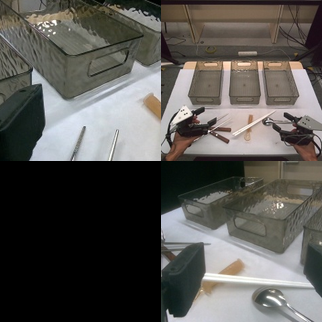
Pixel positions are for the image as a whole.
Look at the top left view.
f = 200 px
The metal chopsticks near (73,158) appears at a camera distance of 221mm.
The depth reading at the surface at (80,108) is 284mm.
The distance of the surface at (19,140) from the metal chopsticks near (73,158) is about 162mm.
